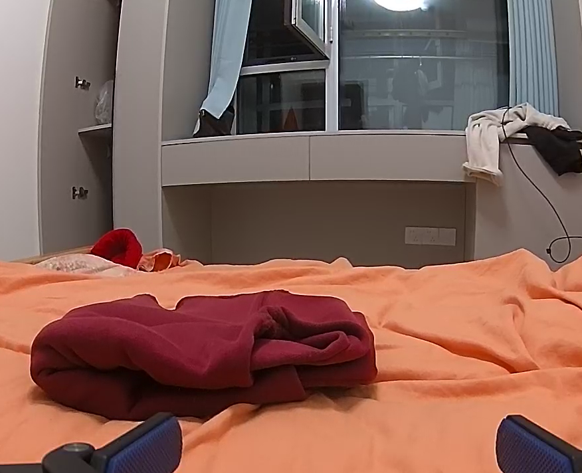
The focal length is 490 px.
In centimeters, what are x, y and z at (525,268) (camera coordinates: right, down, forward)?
(31.2, 3.6, 61.0)

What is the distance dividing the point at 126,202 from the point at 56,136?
502mm

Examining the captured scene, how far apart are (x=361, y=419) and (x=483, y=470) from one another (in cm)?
9.8

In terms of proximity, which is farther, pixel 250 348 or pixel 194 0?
pixel 194 0

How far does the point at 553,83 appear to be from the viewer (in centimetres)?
202.8

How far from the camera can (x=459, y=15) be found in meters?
2.536

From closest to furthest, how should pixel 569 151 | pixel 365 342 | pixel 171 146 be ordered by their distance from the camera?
pixel 365 342
pixel 569 151
pixel 171 146

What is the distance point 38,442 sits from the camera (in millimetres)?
238

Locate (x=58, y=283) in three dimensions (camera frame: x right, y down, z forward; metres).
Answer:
(-0.373, 0.064, 0.732)

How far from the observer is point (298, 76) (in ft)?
8.790

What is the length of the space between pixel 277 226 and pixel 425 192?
75.0 centimetres

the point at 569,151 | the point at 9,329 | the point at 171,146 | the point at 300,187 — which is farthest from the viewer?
the point at 300,187

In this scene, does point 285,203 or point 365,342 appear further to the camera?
point 285,203

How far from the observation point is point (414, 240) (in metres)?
2.329

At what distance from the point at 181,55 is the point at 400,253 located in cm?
143.3

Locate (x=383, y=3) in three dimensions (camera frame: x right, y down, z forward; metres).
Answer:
(0.498, -1.364, 2.617)

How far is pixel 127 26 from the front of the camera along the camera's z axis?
215.0 cm

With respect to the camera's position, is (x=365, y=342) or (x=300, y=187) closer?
(x=365, y=342)

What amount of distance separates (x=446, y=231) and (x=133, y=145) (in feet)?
4.957

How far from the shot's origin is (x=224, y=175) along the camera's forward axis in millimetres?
2064

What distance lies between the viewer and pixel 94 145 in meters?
2.417

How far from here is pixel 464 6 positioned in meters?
2.522

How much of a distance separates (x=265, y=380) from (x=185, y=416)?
5.7 centimetres
